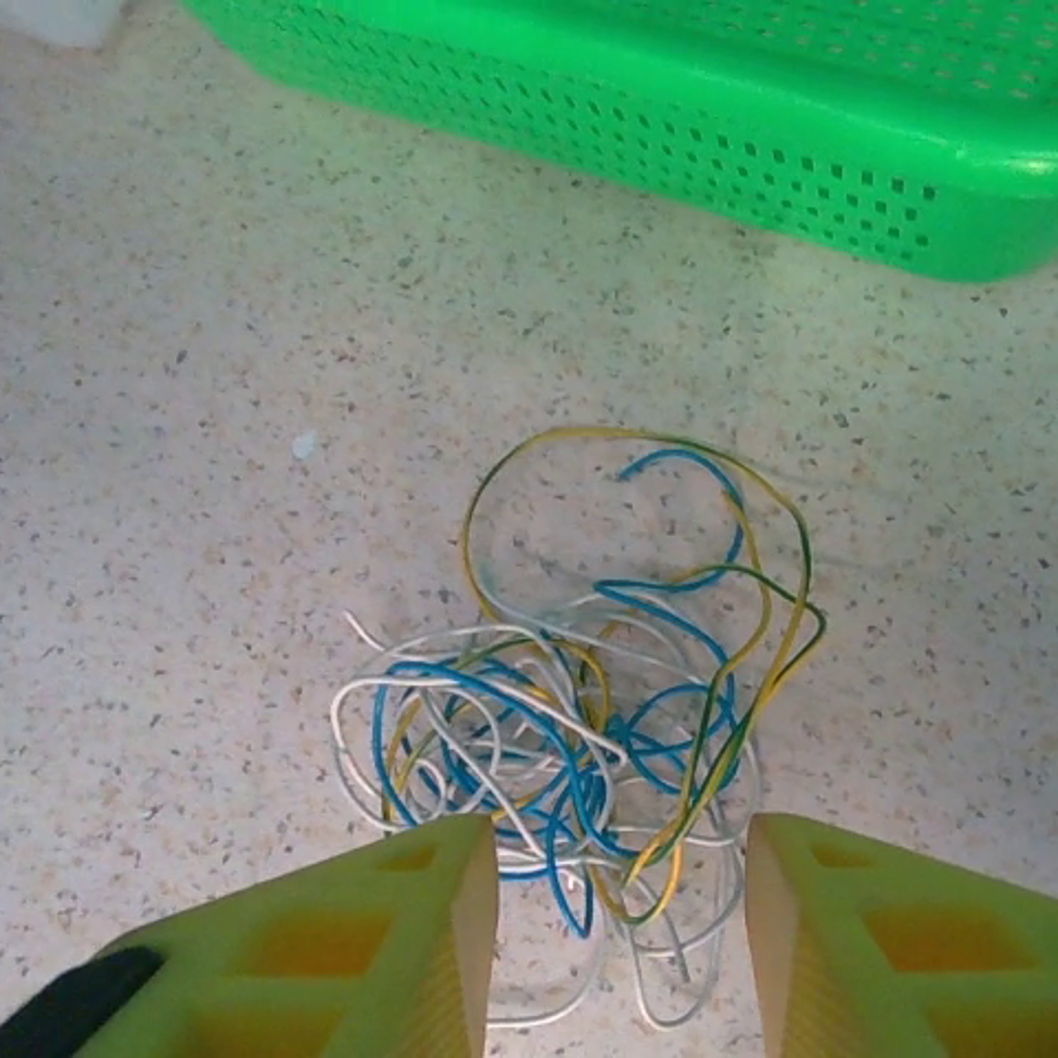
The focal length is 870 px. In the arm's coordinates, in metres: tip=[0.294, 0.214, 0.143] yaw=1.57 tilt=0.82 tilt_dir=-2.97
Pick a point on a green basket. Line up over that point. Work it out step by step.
Green basket: at (935, 137)
Going straight down, the gripper lands at: (716, 850)
Gap right in the image ≈ 0.053 m
Gap up in the image ≈ 0.120 m
Image right, in the arm's axes = (cos(yaw), sin(yaw)) = (cos(1.57), sin(1.57)) = (0.001, 1.000)
Image up, in the arm's axes = (-sin(yaw), cos(yaw)) = (-1.000, 0.001)
Move = gap right × image right + gap up × image up = 0.053 × (0.001, 1.000) + 0.120 × (-1.000, 0.001) = (-0.120, 0.053) m
Target = tip + move = (0.294, 0.214) + (-0.120, 0.053) = (0.174, 0.267) m
Length of the move = √((-0.120)² + 0.053²) = 0.131 m
Lined up before the move (within 0.02 m)? 0.131 ≥ 0.02, so no
